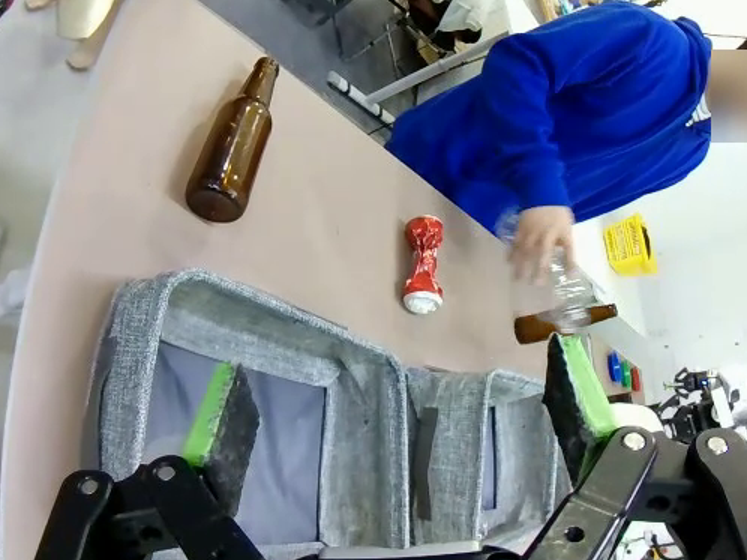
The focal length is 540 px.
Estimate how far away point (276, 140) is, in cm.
58.4
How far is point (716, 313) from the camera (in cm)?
326.5
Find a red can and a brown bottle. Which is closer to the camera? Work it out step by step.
Red can: at (423, 231), depth ≈ 72.3 cm
Brown bottle: at (222, 176), depth ≈ 44.2 cm
Compare the depths: 44.2 < 72.3
Answer: brown bottle
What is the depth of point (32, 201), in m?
1.154
